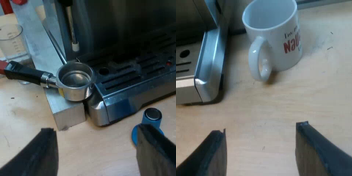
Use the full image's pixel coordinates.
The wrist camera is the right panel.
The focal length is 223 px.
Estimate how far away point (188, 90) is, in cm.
35.1
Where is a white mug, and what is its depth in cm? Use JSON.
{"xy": [275, 35], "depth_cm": 31.3}
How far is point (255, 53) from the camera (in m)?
0.31
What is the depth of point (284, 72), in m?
0.38
